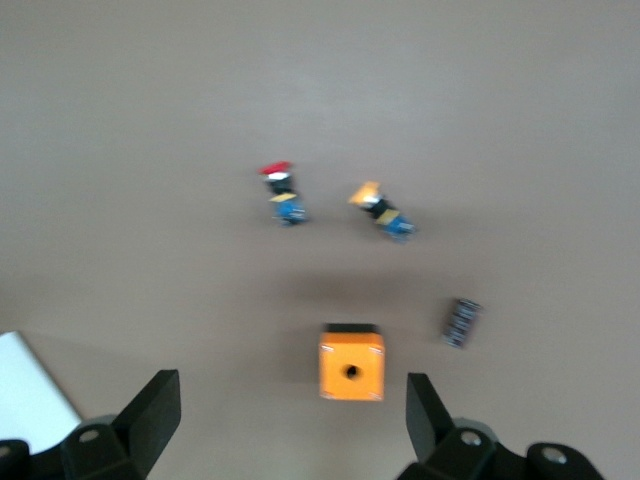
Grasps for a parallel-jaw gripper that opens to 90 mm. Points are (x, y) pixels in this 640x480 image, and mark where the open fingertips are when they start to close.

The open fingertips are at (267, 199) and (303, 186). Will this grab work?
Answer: Yes

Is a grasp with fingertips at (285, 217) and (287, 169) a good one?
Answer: No

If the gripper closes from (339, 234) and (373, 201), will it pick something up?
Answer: No

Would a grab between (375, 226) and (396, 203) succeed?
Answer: Yes

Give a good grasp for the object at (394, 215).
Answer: [[370, 226], [398, 198]]

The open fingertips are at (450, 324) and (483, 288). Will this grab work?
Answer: No

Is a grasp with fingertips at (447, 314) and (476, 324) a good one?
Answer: Yes

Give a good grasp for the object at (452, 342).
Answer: [[444, 316], [477, 327]]

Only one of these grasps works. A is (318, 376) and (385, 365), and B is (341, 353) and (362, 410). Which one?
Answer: A

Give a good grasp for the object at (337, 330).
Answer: [[317, 359], [385, 360]]

